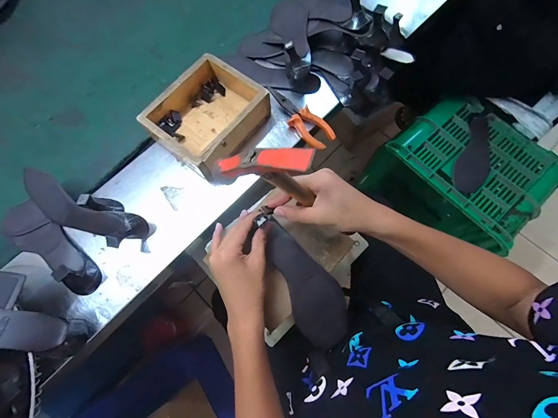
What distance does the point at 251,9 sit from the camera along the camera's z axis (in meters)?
0.623

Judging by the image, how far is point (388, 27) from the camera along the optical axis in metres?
0.559

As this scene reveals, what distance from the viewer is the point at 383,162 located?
49.62 inches

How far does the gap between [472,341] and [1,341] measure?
0.547 meters

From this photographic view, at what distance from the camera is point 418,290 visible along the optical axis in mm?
493

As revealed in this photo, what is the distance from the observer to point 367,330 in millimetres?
427

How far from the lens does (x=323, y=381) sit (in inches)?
13.96

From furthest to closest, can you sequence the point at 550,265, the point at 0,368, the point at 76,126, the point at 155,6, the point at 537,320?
the point at 550,265, the point at 155,6, the point at 76,126, the point at 0,368, the point at 537,320

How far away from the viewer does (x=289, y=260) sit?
40.0 centimetres

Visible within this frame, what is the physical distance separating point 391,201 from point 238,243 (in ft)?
3.782

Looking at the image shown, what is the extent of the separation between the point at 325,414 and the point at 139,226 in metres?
0.365

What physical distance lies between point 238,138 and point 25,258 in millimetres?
415

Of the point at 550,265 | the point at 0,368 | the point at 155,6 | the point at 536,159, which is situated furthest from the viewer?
the point at 550,265

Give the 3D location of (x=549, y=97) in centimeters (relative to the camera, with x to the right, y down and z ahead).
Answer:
(68.9, -28.4, 69.7)

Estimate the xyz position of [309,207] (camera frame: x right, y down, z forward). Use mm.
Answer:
(38, -3, 342)

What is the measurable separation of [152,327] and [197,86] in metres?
0.961

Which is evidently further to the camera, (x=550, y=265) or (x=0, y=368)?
(x=550, y=265)

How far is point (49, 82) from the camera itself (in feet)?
1.931

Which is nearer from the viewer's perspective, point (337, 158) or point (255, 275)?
point (255, 275)

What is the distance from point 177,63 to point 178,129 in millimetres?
195

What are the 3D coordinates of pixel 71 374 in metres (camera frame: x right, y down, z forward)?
(-0.667, 0.532, 0.878)

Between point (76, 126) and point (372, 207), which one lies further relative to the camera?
point (76, 126)

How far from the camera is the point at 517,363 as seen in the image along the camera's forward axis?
0.245 meters
